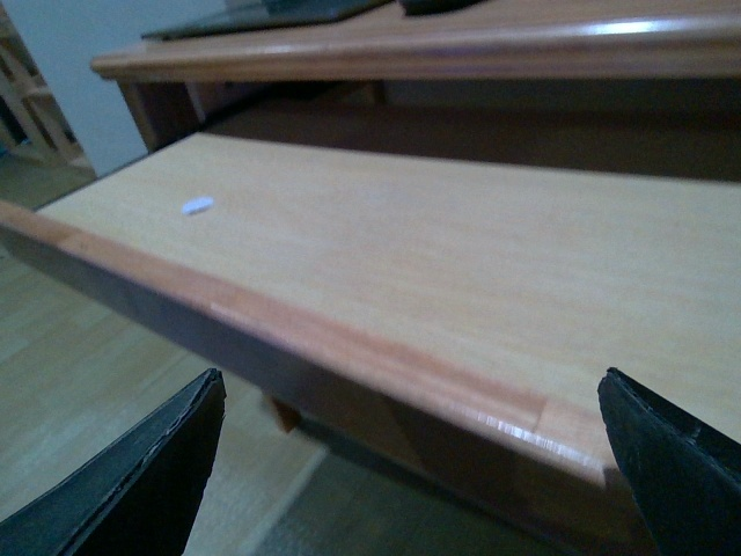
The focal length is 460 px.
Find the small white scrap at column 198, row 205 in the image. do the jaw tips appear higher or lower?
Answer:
In the image, the jaw tips appear lower than the small white scrap at column 198, row 205.
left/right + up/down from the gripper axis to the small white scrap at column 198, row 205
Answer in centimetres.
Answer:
It's 14.1 cm to the left and 5.5 cm down in the gripper's frame.
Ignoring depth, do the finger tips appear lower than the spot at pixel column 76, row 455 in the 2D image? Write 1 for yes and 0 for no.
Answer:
0.
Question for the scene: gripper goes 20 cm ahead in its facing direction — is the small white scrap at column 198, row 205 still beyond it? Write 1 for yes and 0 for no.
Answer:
1
